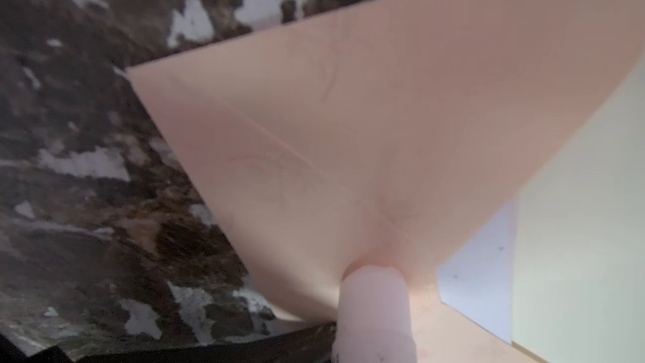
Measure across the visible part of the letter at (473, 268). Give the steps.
True size ≈ 2.4 cm
Endpoints: (439, 267), (513, 271)
Size in the image = sqrt((513 - 439)^2 + (271 - 267)^2) = 74 px
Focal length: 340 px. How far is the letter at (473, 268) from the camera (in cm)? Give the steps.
Distance from the camera = focal length * true size / size in the image = 340 * 2.4 / 74 = 11.0 cm
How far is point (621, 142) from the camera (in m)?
0.081
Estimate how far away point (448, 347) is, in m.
0.133
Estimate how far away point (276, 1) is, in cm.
6.8
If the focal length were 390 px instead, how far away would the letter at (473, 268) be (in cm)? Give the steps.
Distance from the camera = focal length * true size / size in the image = 390 * 2.4 / 74 = 12.6 cm
